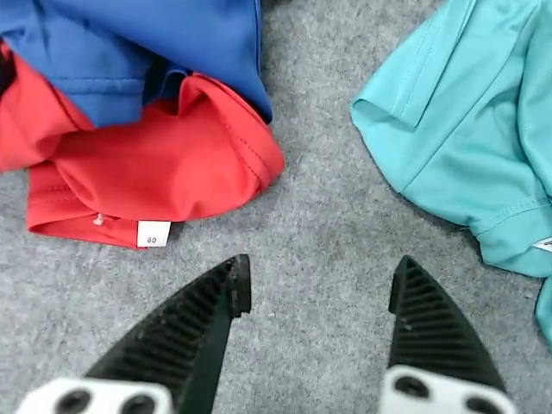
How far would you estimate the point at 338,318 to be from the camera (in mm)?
219

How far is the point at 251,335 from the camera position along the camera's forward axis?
0.217 meters

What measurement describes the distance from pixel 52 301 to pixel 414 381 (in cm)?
20.1

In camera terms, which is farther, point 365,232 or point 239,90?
point 365,232

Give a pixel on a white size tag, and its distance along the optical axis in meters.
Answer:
[152, 234], 0.202 meters

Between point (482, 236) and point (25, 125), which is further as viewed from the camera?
point (482, 236)

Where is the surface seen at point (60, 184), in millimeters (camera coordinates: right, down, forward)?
(-101, -9, 196)

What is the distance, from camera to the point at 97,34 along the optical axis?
0.135 metres

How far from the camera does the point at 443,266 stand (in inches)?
8.75

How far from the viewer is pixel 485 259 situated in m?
0.217

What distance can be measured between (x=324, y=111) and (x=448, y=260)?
109 mm

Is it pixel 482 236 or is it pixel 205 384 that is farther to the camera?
pixel 482 236

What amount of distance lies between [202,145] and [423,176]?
0.120 metres

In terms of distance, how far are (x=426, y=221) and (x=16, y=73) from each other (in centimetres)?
20.6

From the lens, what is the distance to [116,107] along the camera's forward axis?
14.5cm

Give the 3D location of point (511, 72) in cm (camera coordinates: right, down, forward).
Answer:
(13.6, -7.2, 21.7)

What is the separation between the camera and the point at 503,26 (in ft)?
0.728

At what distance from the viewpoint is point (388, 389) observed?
7.4cm
